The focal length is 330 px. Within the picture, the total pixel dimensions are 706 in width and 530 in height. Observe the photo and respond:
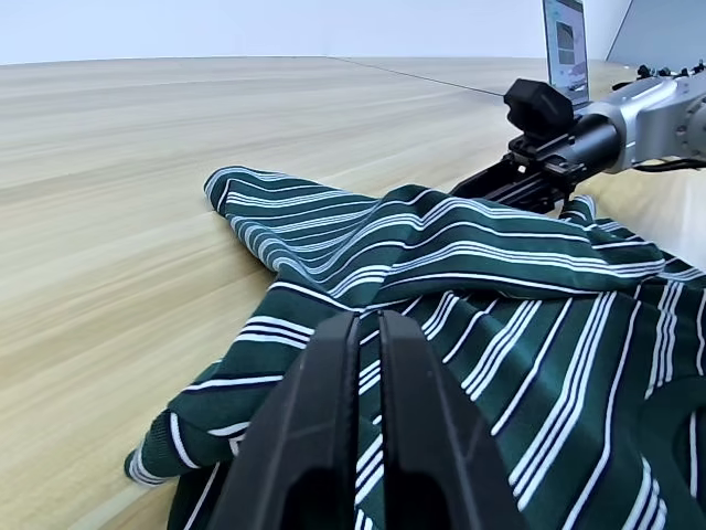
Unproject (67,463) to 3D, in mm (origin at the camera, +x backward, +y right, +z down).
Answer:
(-123, -108, 66)

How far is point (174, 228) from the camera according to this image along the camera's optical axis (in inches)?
9.67

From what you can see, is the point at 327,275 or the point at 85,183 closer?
the point at 327,275

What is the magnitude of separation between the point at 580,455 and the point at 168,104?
1.875 ft

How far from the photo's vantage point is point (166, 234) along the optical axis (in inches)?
9.34

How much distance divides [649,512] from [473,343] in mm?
89

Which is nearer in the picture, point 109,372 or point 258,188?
point 109,372

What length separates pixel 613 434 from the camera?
14.2cm

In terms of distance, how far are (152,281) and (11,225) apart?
0.392ft

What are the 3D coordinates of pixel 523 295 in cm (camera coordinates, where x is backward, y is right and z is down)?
(-20.3, 10.0, 0.5)

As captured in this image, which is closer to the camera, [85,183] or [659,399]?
[659,399]

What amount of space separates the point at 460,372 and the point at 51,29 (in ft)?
2.665

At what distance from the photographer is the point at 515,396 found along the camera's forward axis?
15.4 centimetres

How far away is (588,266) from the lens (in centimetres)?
21.9

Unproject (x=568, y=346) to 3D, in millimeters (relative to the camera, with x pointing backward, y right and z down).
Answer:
(-183, 115, 33)

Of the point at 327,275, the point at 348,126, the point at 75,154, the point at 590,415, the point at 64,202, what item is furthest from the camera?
the point at 348,126

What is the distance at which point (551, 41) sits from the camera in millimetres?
616

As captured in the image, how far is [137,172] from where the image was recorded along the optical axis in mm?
302

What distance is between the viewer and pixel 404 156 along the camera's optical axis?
0.415 m

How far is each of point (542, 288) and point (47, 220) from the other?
33.5 centimetres

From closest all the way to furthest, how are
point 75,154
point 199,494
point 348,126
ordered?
1. point 199,494
2. point 75,154
3. point 348,126

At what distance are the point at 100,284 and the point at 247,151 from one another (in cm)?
22.9

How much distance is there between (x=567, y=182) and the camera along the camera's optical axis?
261 mm
